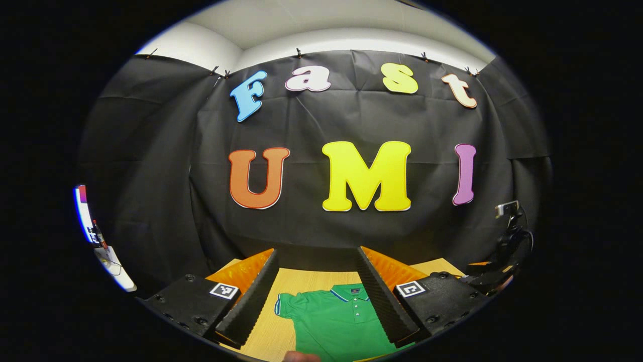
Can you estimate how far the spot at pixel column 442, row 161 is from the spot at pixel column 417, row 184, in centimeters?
~16.2 centimeters

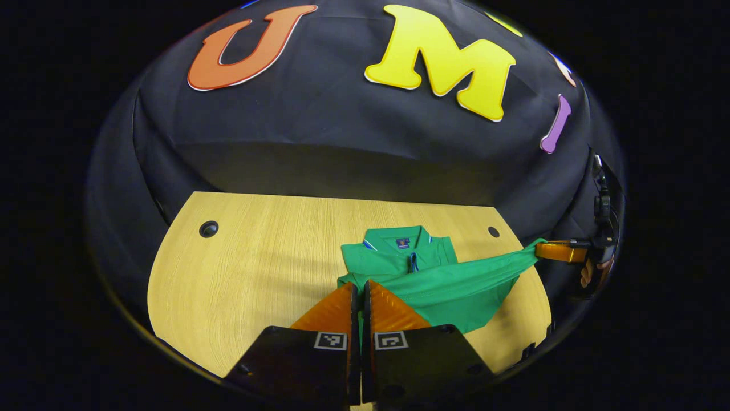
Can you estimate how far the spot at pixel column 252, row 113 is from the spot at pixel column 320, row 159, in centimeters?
~18.6 centimeters

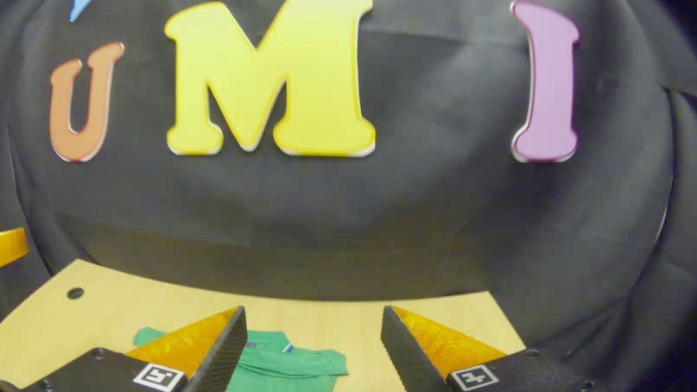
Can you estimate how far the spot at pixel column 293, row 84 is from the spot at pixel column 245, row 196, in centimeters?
~20.8 centimeters

